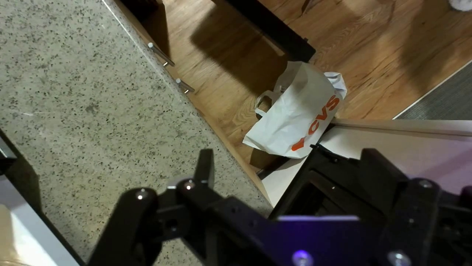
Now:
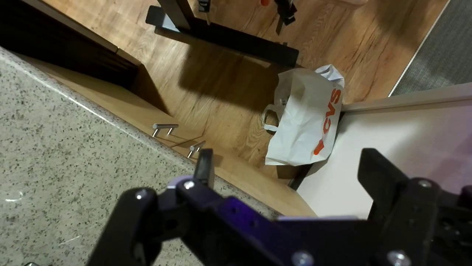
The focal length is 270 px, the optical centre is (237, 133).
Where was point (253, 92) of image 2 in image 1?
[258, 74]
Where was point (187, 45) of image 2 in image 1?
[213, 4]
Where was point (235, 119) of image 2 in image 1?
[231, 93]
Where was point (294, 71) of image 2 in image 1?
[304, 64]
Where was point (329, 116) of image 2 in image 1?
[319, 119]
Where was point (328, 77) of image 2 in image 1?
[333, 84]
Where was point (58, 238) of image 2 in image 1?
[11, 95]
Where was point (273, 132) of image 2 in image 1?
[261, 117]
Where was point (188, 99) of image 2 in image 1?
[194, 56]
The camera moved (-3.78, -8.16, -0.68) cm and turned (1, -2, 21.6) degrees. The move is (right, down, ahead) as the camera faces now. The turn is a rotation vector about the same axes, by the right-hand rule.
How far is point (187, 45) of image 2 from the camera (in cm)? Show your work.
Match in image 1: (213, 4)
Lens distortion: small
Corrected for the turn = (213, 4) rotated by (-1, 2, -21.6) degrees = (178, 26)
Parallax in y = 26 - 45 = -19 px
Pixels from centre = 26 - 133 = -107 px
Depth = (focal length * move down - pixels from centre * move ahead) / parallax = (270 * (-8.16) - (-107) * (-0.68)) / (-19) = (-2203.2 - 72.76) / (-19) = -2275.96 / (-19) = 119.8 cm
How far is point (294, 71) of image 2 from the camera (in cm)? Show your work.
Match in image 1: (304, 64)
Lens distortion: small
Corrected for the turn = (304, 64) rotated by (-1, 2, -21.6) degrees = (284, 47)
Parallax in y = 47 - 71 = -24 px
Pixels from centre = 47 - 133 = -86 px
Depth = (focal length * move down - pixels from centre * move ahead) / parallax = (270 * (-8.16) - (-86) * (-0.68)) / (-24) = (-2203.2 - 58.48) / (-24) = -2261.68 / (-24) = 94.2 cm
